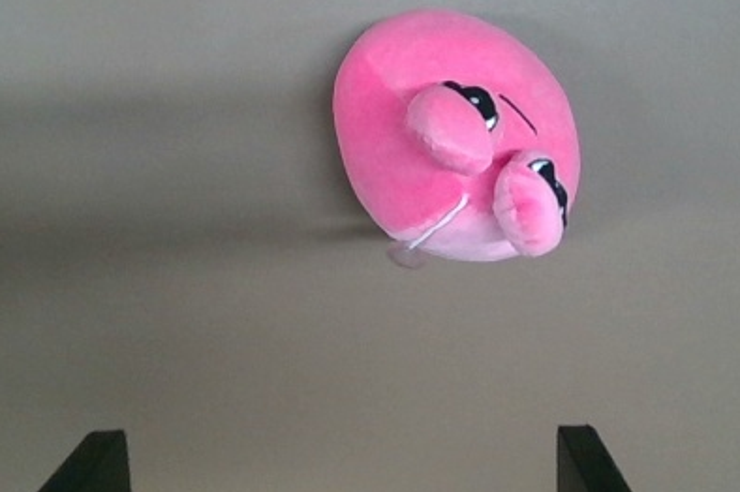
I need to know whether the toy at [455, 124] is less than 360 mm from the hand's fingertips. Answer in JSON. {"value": true}
